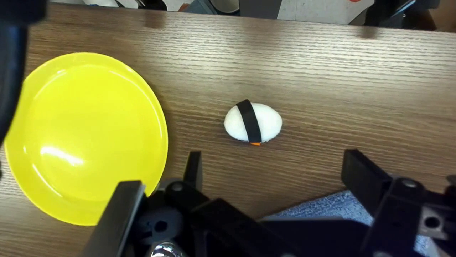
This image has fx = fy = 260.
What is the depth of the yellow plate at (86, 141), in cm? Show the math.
Physical size ≈ 18.4 cm
Opposite edges: (13, 174), (155, 97)
Size in the image = √((155 - 13)² + (174 - 97)²) = 162 px
Distance from the camera = focal length × physical size / size in the image = 260 × 18.4 / 162 = 29.5 cm
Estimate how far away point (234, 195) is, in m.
0.300
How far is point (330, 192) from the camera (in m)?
0.289
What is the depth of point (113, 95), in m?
0.302
